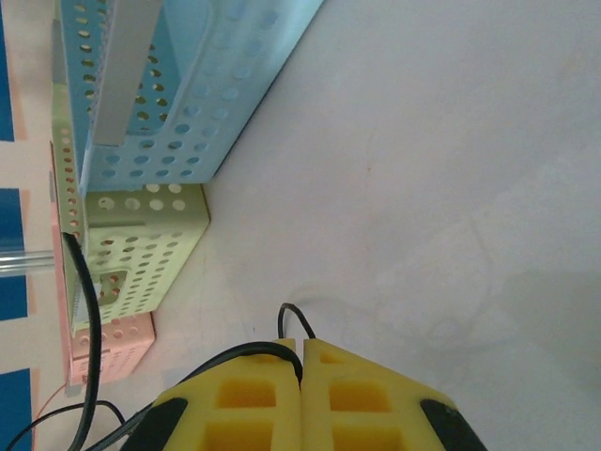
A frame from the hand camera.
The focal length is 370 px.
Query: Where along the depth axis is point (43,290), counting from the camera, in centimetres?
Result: Approximately 82.7 cm.
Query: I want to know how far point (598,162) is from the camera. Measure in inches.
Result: Roughly 3.3 in from the viewpoint.
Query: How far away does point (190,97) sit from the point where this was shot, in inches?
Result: That's 6.9 in.
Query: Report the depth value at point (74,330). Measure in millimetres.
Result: Roughly 332 mm from the viewpoint.
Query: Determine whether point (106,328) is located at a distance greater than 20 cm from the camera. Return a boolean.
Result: True
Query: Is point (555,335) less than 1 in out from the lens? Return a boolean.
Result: False
